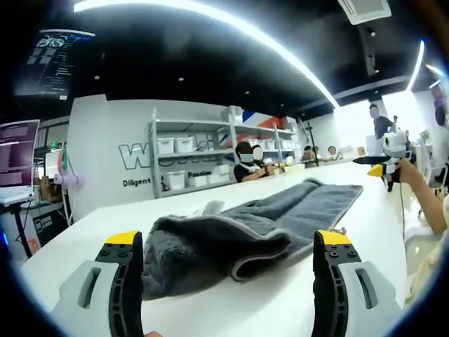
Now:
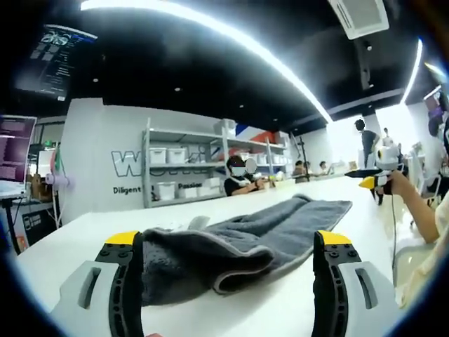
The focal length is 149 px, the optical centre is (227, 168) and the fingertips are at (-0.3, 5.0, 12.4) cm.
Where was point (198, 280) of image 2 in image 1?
[215, 267]
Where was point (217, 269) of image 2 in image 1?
[234, 254]
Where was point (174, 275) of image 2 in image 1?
[190, 263]
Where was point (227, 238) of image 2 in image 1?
[244, 221]
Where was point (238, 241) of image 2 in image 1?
[255, 224]
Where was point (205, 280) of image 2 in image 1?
[222, 267]
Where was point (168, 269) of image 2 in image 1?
[184, 257]
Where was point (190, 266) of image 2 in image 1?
[206, 253]
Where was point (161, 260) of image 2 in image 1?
[176, 248]
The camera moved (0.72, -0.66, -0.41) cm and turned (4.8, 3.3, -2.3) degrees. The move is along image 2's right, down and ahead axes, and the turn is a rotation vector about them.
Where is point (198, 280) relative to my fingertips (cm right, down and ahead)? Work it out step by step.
Match in image 1: (215, 267)
Lens distortion: too large to triangulate
Estimated depth ≈ 14.2 cm
Right of the camera ≈ -3.5 cm
Down from the camera ≈ 13.7 cm
From the fingertips = (right, down, depth) - fingertips = (-3.5, 13.7, 14.2) - (-0.3, 5.0, 12.4) = (-3.2, 8.7, 1.8) cm
Is that point where the fingertips would close? no
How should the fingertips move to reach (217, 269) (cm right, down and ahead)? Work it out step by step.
Match in image 1: (234, 254)
Lens distortion: too large to triangulate
Estimated depth ≈ 15.2 cm
Right of the camera ≈ -1.2 cm
Down from the camera ≈ 12.4 cm
From the fingertips = (right, down, depth) - fingertips = (-1.2, 12.4, 15.2) - (-0.3, 5.0, 12.4) = (-0.9, 7.4, 2.8) cm
Is that point where the fingertips would close? no
